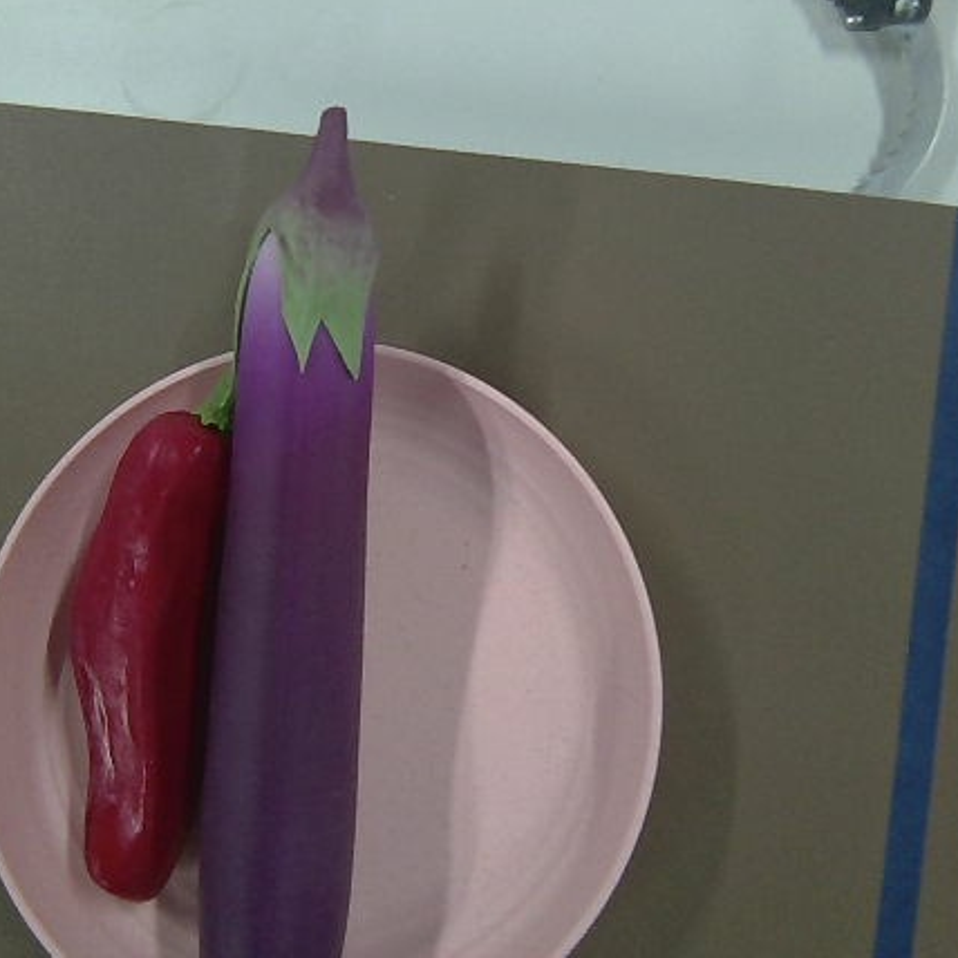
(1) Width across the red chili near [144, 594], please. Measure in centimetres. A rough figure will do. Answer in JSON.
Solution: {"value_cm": 4}
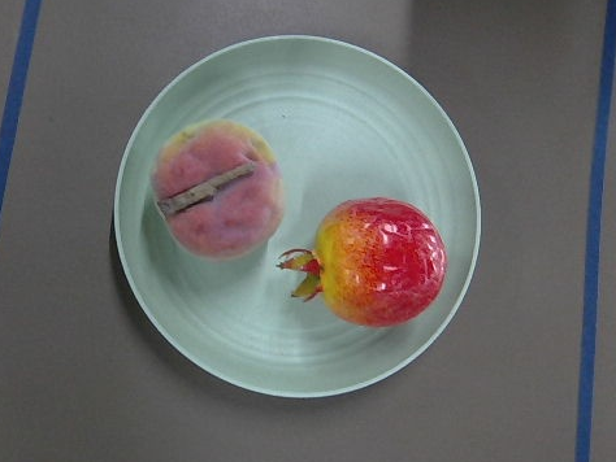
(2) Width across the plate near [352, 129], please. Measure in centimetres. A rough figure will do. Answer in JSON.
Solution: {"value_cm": 23}
